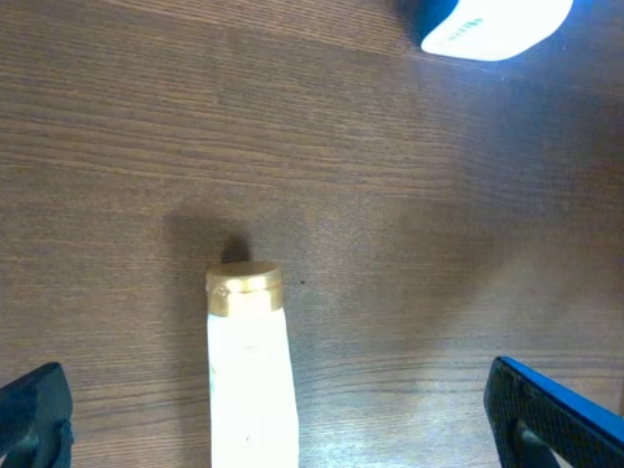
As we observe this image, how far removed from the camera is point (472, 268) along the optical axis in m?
0.370

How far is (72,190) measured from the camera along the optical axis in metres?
0.251

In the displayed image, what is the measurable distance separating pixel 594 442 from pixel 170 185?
0.255 m

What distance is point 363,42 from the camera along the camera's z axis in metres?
0.316

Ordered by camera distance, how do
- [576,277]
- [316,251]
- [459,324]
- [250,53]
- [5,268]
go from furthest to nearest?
[576,277], [459,324], [316,251], [250,53], [5,268]

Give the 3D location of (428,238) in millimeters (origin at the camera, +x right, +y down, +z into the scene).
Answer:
(94, 4, 351)

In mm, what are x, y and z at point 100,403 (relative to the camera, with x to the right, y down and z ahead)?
(-139, 112, 267)

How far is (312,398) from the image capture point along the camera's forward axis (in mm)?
324

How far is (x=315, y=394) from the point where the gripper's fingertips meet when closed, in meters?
0.247

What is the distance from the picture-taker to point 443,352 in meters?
0.366

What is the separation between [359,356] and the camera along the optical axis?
33.6cm

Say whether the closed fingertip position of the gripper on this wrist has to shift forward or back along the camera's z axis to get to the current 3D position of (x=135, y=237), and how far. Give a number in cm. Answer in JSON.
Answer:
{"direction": "forward", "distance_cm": 17.3}

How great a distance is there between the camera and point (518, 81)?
0.372 m

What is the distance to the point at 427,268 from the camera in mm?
353

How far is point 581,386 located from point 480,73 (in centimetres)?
31.8

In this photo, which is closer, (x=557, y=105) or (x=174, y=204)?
(x=174, y=204)

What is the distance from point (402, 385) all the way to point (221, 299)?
0.189 meters

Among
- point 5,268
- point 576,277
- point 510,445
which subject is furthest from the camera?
point 576,277

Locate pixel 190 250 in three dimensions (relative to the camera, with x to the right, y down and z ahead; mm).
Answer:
(-83, 11, 281)

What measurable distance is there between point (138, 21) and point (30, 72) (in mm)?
72

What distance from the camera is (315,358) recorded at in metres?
0.322

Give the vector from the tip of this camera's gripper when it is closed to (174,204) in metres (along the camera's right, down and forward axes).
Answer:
(-0.083, -0.053, 0.180)

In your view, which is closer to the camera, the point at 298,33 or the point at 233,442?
the point at 233,442

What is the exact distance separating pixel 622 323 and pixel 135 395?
462mm

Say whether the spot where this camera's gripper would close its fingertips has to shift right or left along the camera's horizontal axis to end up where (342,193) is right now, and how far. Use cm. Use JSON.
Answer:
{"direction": "right", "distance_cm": 3.0}

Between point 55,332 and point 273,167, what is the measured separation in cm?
17.9

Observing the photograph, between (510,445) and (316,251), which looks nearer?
(510,445)
